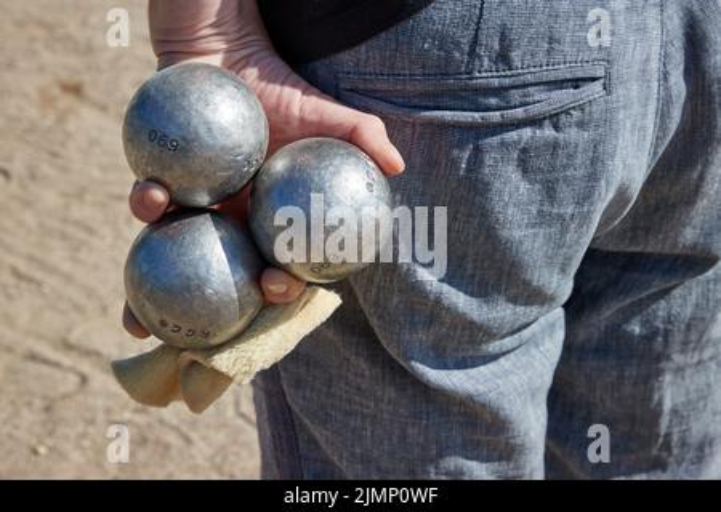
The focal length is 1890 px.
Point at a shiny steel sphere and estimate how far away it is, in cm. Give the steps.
Location: (196, 133)
Opposite edges: (133, 98), (258, 167)
Size in the image = √((258 - 133)² + (167 - 98)²) = 143 px
True size ≈ 7.2 cm
Depth = focal length · true size / size in the image = 1890 · 7.2 / 143 = 95.2 cm
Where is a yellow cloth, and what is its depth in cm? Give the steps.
Location: (223, 359)
Opposite edges: (130, 396), (340, 303)
Size in the image = √((340 - 130)² + (396 - 303)²) = 230 px
True size ≈ 12.1 cm
Depth = focal length · true size / size in the image = 1890 · 12.1 / 230 = 99.4 cm
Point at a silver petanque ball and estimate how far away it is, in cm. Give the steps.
Location: (321, 210)
Opposite edges: (265, 164), (377, 258)
Size in the image = √((377 - 265)² + (258 - 164)²) = 146 px
True size ≈ 7.4 cm
Depth = focal length · true size / size in the image = 1890 · 7.4 / 146 = 95.8 cm
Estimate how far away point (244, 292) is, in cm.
96.9
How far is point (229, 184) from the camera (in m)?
0.975
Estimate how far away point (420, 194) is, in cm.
101.9
